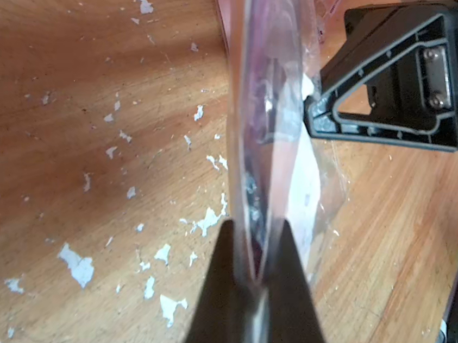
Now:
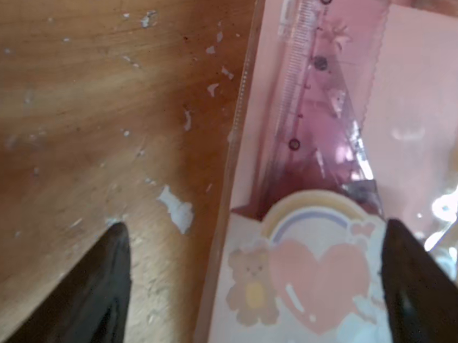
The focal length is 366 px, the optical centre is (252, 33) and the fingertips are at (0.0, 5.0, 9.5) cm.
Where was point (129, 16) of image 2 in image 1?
[29, 96]
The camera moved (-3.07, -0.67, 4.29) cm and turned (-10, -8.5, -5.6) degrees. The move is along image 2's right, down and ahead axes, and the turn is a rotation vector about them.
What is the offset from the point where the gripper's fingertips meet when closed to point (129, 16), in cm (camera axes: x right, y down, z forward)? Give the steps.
In image 1: (29, 96)
Lens distortion: small
Corrected for the turn = (29, 96) rotated by (10, 8.5, 5.6) degrees = (98, 12)
Shift in x = 98 - 129 = -31 px
Pixels from centre = 98 - 252 = -154 px
Depth = (focal length * move right - pixels from centre * move ahead) / shift = (366 * (-3.07) - (-154) * 4.29) / (-31) = (-1123.62 - (-660.66)) / (-31) = -462.96 / (-31) = 14.9 cm
Right of the camera = (x - centre x) * depth / focal length = (129 - 252) * 14.9 / 366 = -5.0 cm
Down from the camera = (y - centre y) * depth / focal length = (16 - 33) * 14.9 / 366 = -0.7 cm
Offset = (right, down, depth) - fingertips = (-5.0, -0.7, 14.9) - (0.0, 5.0, 9.5) = (-5.0, -5.7, 5.4) cm
Between the fingers? no
